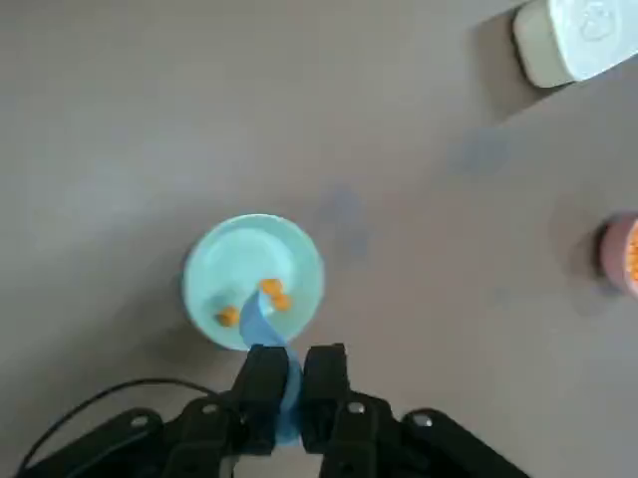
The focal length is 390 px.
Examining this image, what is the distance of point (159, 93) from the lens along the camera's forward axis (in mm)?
332

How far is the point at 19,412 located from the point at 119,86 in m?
0.277

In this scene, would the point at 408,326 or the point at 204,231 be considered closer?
the point at 204,231

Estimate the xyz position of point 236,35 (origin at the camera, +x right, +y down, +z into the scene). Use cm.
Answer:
(-7.9, -19.3, 35.5)

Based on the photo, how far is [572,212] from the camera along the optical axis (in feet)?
1.829

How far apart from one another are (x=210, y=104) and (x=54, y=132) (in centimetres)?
12.7

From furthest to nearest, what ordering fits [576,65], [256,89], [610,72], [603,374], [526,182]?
[603,374], [610,72], [526,182], [576,65], [256,89]

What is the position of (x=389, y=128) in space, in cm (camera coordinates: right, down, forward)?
(7.4, -12.7, 42.6)

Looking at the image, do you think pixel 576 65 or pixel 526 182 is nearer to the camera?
pixel 576 65

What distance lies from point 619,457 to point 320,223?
66.9 cm

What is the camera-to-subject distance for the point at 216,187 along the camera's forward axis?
35.6 centimetres

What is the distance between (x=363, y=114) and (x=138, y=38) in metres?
0.221

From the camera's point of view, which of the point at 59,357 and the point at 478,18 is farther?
the point at 478,18

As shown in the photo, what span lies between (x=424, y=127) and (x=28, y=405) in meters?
0.463

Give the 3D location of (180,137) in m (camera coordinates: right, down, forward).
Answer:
(-0.125, -0.094, 0.341)

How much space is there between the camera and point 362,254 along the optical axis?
42.1 centimetres

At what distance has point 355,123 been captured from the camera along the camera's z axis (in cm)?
40.9

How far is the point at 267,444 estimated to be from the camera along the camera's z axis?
111mm

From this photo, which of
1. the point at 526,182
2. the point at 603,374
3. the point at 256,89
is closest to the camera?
the point at 256,89

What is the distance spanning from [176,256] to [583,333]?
59.4 cm

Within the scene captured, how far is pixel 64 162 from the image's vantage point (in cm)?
30.7

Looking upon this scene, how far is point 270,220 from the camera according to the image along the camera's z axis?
13.51 inches

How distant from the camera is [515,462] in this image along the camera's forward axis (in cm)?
54.0
